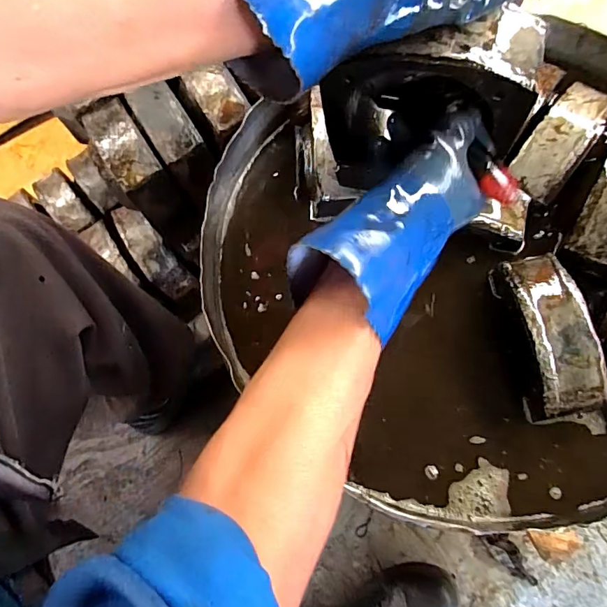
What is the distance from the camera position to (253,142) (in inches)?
21.82

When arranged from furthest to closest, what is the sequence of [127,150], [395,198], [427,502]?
[127,150]
[427,502]
[395,198]

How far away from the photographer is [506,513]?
408 millimetres

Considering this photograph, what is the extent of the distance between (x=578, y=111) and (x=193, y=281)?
61.8 centimetres

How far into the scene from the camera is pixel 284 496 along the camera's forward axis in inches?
9.43

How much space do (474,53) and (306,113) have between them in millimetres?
327

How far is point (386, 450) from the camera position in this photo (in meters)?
0.44

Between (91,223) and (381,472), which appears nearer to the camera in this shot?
(381,472)

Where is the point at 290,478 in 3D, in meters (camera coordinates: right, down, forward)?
(-0.007, 0.096, 0.245)

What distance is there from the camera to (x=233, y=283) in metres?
0.52

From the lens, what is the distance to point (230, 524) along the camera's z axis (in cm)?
22.6

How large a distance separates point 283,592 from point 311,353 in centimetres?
12.9

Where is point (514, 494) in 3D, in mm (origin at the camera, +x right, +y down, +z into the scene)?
(196, 178, 414)

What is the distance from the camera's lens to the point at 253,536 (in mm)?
229

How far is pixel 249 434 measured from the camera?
26.8cm

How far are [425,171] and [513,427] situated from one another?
274 mm

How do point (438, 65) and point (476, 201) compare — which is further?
point (476, 201)

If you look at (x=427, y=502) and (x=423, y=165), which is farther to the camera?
(x=427, y=502)

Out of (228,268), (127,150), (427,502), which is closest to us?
(427,502)

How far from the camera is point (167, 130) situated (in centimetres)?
60.4

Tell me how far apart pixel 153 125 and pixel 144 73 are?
0.38 meters

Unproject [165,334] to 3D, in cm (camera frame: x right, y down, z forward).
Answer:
(-20.6, 4.7, 67.0)

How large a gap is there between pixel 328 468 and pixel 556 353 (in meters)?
0.27
